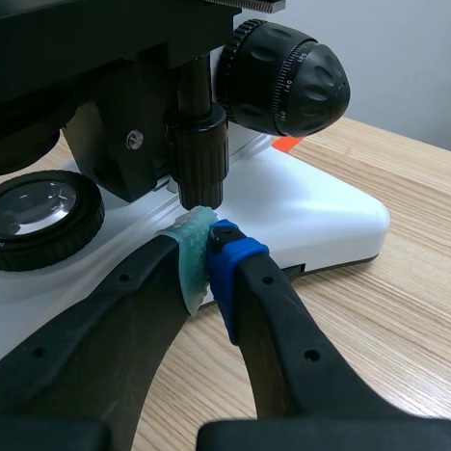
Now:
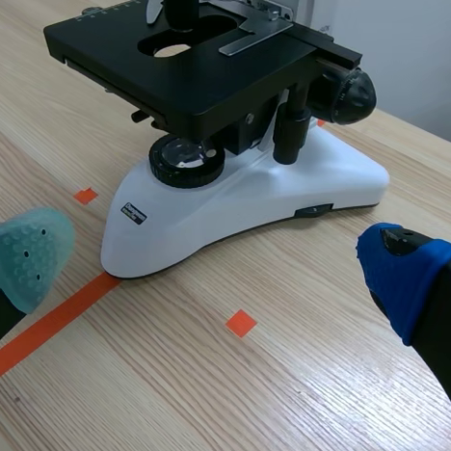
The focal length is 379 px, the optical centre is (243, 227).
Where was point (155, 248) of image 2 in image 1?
out of view
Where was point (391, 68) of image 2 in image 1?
[378, 89]
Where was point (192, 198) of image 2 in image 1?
[35, 289]
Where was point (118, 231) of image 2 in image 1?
out of view
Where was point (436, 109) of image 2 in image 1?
[432, 128]
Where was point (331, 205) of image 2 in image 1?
[303, 267]
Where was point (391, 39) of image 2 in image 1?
[374, 58]
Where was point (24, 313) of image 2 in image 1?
on the gripper
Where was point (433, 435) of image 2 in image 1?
out of view
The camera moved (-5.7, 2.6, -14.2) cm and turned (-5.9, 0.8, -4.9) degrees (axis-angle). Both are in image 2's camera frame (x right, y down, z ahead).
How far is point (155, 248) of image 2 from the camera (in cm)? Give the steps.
Same point in image 1: out of view, so can't triangulate
Depth ~ 31.3 cm
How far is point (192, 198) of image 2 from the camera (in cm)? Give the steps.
Same point in image 1: (35, 289)
Lens distortion: small
Corrected for the turn = (35, 289) rotated by (5.9, -0.8, 4.9) degrees = (27, 232)
Shift in x = 27 - 192 = -165 px
Pixels from centre = 27 - 243 = -216 px
Depth = (focal length * move right - pixels from centre * move ahead) / shift = (379 * (-5.7) - (-216) * (-14.2)) / (-165) = (-2160.3 - 3067.2) / (-165) = -5227.5 / (-165) = 31.7 cm
